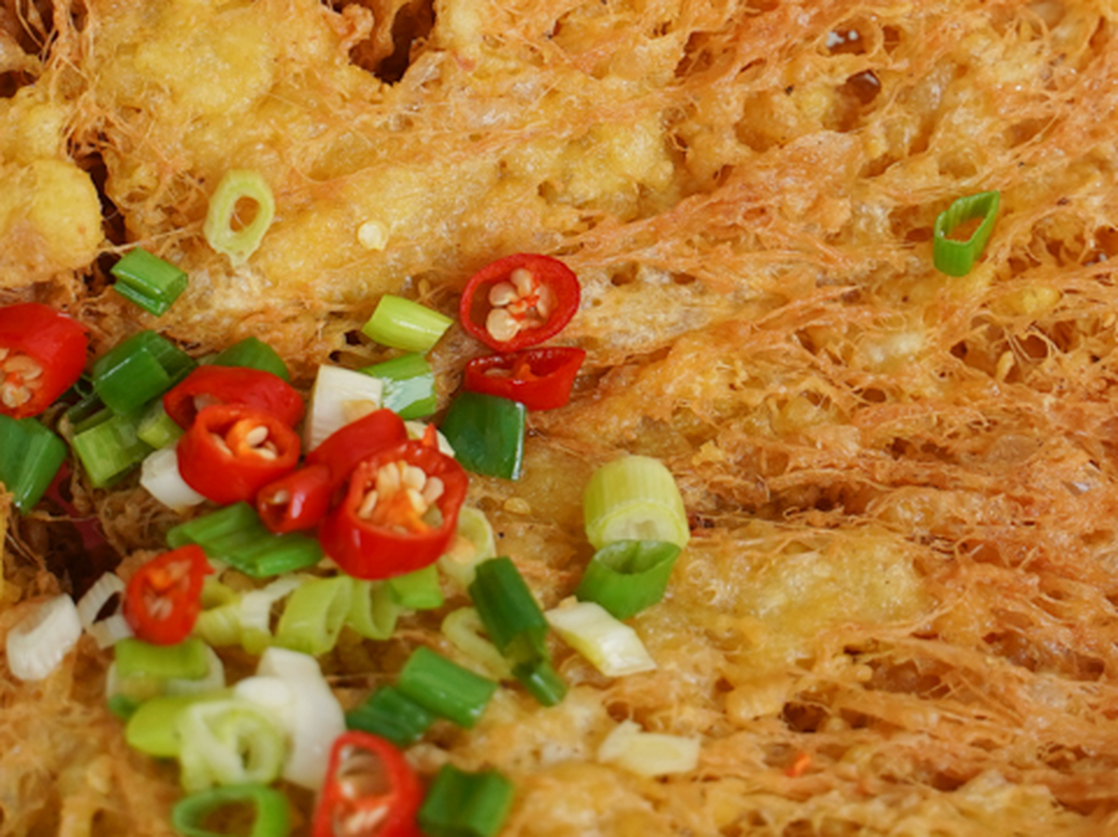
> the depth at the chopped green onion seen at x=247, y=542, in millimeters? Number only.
331
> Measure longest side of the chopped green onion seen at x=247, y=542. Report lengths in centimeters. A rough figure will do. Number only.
2
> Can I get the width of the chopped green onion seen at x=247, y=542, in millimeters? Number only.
7
